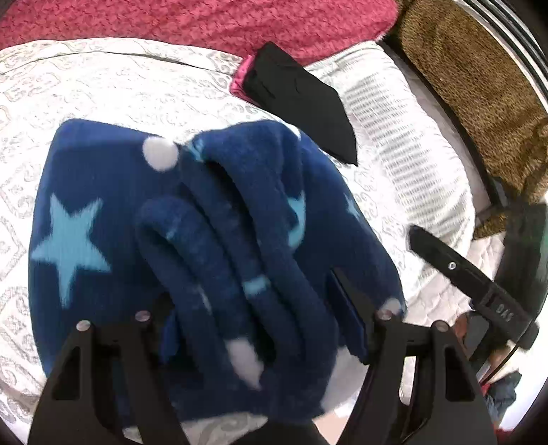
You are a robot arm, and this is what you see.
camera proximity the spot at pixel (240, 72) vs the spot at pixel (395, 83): spot at pixel (240, 72)
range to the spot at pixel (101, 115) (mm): 174
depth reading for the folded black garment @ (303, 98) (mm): 398
